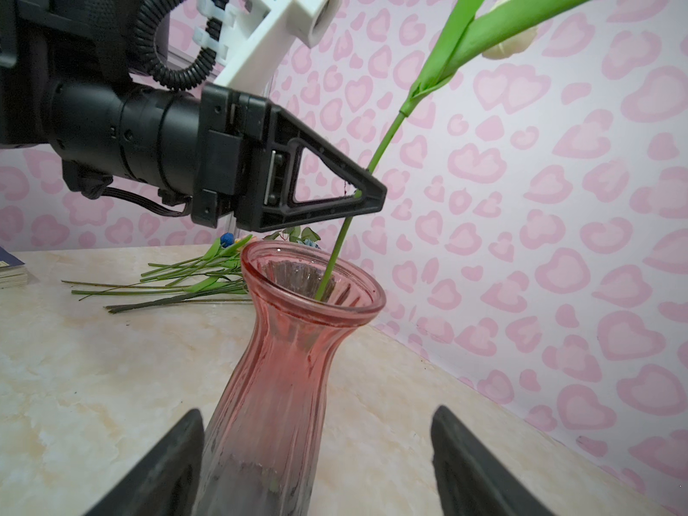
Tell me the distance between the surface at (x=68, y=271) and the surface at (x=69, y=352). Roughly is fine. Spell it out. twenty-one centimetres
Are the camera and the surface at (x=68, y=271) separated by more than 70 centimetres? nope
How far away from the viewer does the surface at (x=69, y=352) sit? Roughly is fine. Spell it out. thirty-one centimetres
